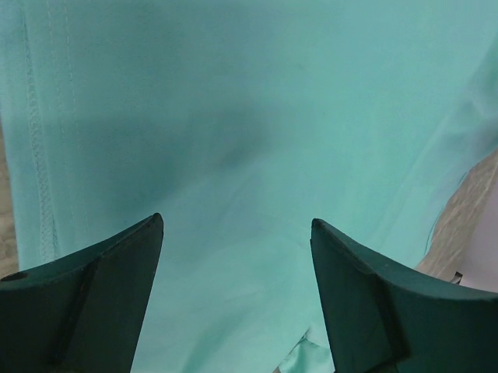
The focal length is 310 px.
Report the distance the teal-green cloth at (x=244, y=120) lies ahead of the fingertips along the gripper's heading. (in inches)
3.0 inches
